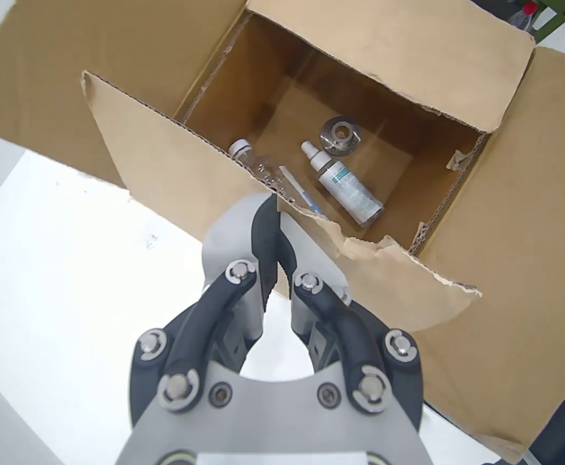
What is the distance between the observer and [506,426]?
0.510 ft

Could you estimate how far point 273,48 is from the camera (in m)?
0.277

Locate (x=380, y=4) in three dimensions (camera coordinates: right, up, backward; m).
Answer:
(0.083, 0.192, -0.195)

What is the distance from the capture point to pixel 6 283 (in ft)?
1.306

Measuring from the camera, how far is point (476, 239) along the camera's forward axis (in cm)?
19.0

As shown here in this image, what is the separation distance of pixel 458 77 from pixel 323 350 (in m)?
0.232

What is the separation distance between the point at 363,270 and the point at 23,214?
54.3 centimetres

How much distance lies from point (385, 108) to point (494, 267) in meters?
0.270

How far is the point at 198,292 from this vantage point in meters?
0.385

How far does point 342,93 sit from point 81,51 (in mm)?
317

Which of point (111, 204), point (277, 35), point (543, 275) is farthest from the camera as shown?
point (111, 204)

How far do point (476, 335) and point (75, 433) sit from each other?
1.934ft

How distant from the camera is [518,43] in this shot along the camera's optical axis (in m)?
0.187

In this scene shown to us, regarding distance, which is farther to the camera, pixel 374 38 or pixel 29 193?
pixel 29 193

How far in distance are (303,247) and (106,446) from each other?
0.539 meters

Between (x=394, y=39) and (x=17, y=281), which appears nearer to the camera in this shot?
(x=394, y=39)

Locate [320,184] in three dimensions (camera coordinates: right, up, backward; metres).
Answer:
(0.054, 0.069, -0.365)

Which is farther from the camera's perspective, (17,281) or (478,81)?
(17,281)

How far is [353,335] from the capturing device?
72 millimetres

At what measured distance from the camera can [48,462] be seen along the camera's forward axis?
0.404 meters

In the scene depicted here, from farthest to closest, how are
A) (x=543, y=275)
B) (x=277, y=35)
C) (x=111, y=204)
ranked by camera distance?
(x=111, y=204) > (x=277, y=35) > (x=543, y=275)

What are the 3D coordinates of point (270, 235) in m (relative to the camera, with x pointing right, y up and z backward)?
(-0.005, -0.001, -0.111)

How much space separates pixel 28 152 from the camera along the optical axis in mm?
387
